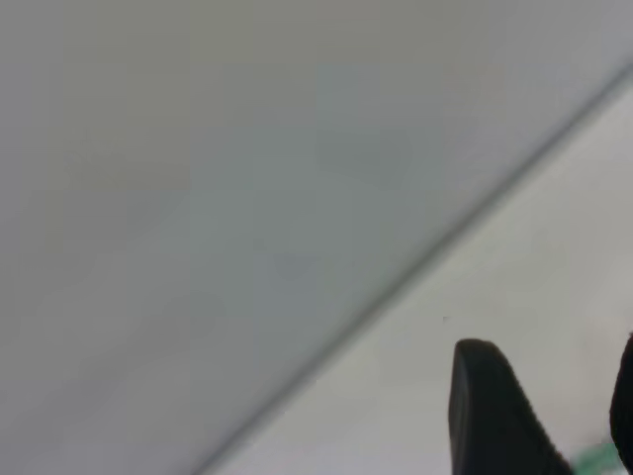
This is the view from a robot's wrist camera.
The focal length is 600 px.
Input: Tell me the distance between the surface at <93, 458> and the surface at <325, 268>.
Output: 201 mm
Input: From the camera's point of view, is the surface at <93, 458> or the surface at <595, 56> farther away?
Output: the surface at <595, 56>
Input: How far does the surface at <585, 64> sit from the surface at <205, 415>?
Output: 398 mm
Input: Is the surface at <317, 440> out past 200 mm from the camera? Write 1 for yes and 0 for no.
Output: 1
Input: Give the 3D distance separating the surface at <595, 56> and the surface at <263, 341>.
Output: 346 mm
Input: Looking at this photo, what's the depth of the surface at <205, 415>?
Output: 434 mm
